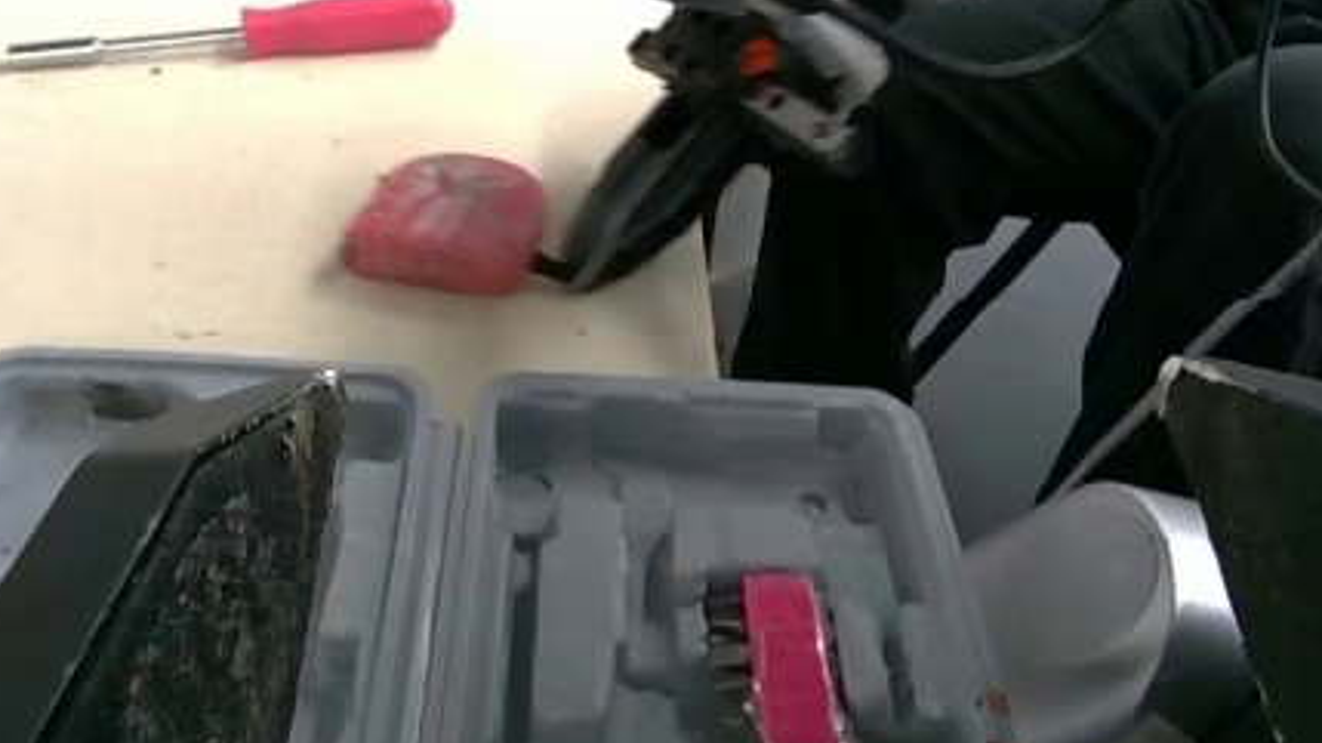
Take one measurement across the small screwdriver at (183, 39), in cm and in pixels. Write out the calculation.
True size ~ 17.5 cm
Endpoints: (6, 55), (451, 15)
Size in pixels = sqrt((451 - 6)**2 + (55 - 15)**2) = 447 px
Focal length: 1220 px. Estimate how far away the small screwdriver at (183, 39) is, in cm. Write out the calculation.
Distance = focal length * true size / size in pixels = 1220 * 17.5 / 447 = 47.8 cm
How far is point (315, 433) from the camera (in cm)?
9.7
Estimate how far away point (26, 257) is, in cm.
37.8
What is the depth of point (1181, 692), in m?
0.366
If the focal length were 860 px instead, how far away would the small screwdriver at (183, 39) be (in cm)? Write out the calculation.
Distance = focal length * true size / size in pixels = 860 * 17.5 / 447 = 33.7 cm
